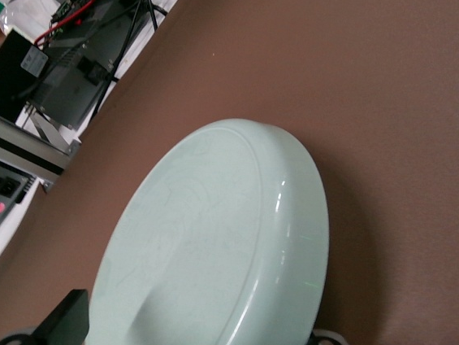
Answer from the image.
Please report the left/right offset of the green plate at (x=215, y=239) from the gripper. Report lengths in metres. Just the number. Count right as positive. +0.016
